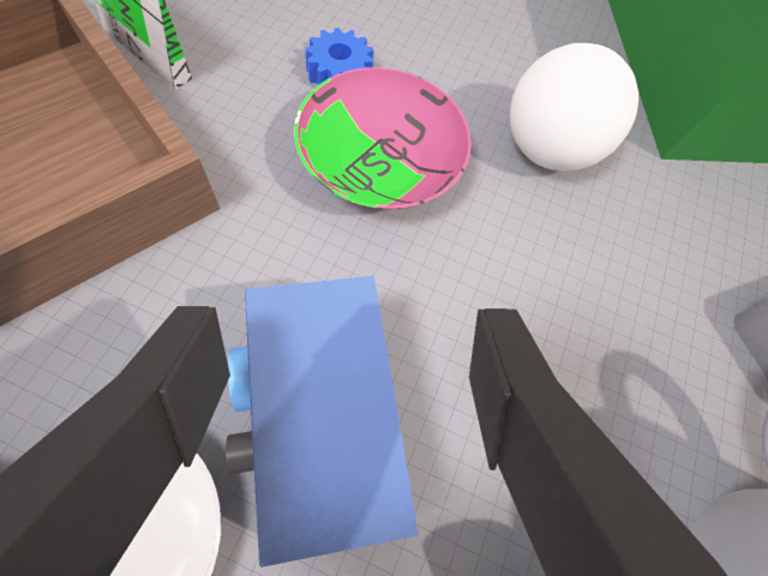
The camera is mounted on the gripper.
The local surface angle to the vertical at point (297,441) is 90 degrees.
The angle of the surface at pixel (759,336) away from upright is 0 degrees.
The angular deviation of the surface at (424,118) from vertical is 50 degrees.
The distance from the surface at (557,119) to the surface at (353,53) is 112 mm.
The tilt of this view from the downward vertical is 24 degrees.
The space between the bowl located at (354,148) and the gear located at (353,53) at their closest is 9 mm.
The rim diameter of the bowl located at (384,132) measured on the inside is 79 mm.
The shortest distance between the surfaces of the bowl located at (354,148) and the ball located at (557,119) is 22 mm.
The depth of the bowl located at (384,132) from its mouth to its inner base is 18 mm.
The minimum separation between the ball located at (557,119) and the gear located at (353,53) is 75 mm.
